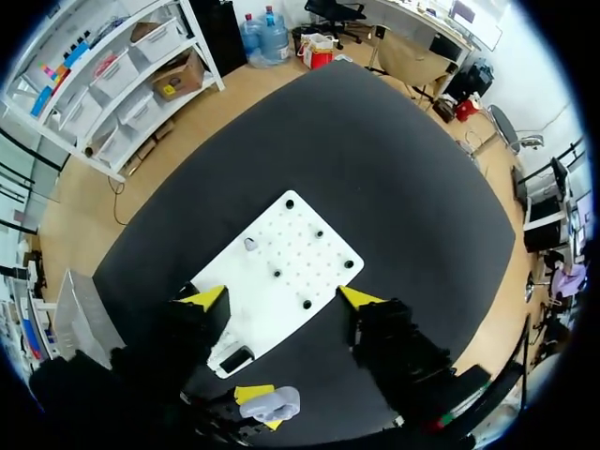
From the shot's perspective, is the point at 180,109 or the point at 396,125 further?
the point at 180,109

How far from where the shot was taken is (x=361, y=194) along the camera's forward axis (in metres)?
0.292

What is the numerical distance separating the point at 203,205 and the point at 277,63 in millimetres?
1653

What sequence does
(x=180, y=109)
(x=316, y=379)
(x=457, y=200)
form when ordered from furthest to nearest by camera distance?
(x=180, y=109) → (x=457, y=200) → (x=316, y=379)

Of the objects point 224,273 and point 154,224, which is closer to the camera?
point 224,273

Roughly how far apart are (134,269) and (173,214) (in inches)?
5.72

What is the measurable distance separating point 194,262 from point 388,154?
37.5 centimetres

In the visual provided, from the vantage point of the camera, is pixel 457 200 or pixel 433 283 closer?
pixel 433 283

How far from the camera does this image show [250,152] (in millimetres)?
321

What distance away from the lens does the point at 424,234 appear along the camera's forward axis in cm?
27.2

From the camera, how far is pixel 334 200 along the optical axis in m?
0.293

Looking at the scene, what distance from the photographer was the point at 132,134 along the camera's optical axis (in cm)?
109.5

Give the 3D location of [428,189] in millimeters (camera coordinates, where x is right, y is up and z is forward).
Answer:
(252, 51, 288)

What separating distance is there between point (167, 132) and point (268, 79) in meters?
0.927

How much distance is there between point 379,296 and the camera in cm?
25.8

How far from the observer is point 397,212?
0.283 meters

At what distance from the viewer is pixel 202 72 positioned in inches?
46.51

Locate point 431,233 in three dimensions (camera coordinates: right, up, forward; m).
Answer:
(0.243, -0.026, 0.271)

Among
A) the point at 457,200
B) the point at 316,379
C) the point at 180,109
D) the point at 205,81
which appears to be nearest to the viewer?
the point at 316,379

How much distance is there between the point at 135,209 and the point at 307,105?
144.8 centimetres

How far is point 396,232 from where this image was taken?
0.276 meters

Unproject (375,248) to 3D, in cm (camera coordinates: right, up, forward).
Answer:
(13.0, -4.5, 27.3)

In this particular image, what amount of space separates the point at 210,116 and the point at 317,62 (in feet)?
3.115
